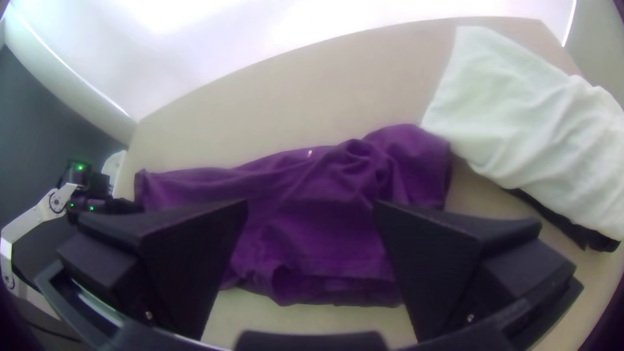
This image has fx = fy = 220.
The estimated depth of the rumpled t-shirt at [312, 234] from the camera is 6.9 inches.
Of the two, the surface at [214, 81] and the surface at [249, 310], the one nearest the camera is the surface at [249, 310].
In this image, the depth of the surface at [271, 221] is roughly 8.0 inches.
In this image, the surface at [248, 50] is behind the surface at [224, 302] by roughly 12.0 inches.
